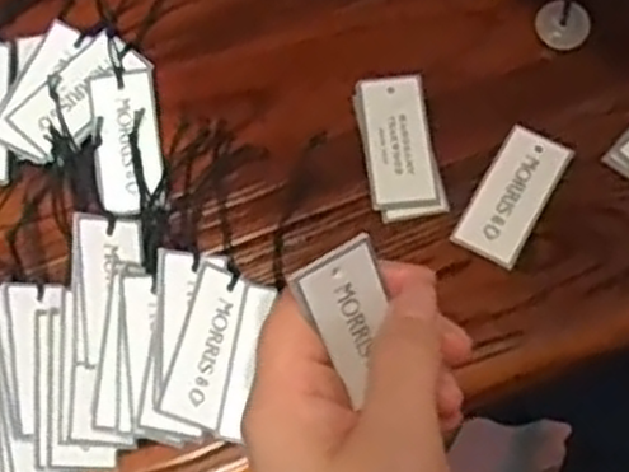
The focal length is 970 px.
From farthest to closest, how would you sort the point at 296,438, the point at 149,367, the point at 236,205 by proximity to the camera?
the point at 236,205 → the point at 149,367 → the point at 296,438

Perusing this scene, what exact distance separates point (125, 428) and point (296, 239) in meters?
0.096

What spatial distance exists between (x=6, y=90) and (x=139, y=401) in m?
0.145

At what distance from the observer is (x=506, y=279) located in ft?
1.195

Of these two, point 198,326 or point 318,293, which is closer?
point 318,293

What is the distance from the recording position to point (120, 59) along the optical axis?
401 millimetres

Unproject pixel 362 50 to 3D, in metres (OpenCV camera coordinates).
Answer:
(0.020, -0.077, 0.407)

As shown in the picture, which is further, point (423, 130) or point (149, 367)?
point (423, 130)

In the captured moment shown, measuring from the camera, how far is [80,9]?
1.399ft

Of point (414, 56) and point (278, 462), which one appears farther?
point (414, 56)

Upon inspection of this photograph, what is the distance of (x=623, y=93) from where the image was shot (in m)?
0.401

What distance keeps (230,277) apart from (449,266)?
0.083 metres

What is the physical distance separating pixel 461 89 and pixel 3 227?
19.2 cm

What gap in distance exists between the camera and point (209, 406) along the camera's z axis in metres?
0.340

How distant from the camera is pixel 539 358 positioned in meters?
0.353

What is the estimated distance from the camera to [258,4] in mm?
422

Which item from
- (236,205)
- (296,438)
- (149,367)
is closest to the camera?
(296,438)

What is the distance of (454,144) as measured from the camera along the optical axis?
0.389m

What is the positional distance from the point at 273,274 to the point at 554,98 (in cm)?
13.6

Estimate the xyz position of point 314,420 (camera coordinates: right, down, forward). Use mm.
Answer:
(0, 51, 267)

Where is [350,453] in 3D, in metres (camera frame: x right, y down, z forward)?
(0.010, 0.058, 0.260)

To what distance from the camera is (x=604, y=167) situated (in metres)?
0.382

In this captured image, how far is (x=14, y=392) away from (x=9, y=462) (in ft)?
0.082
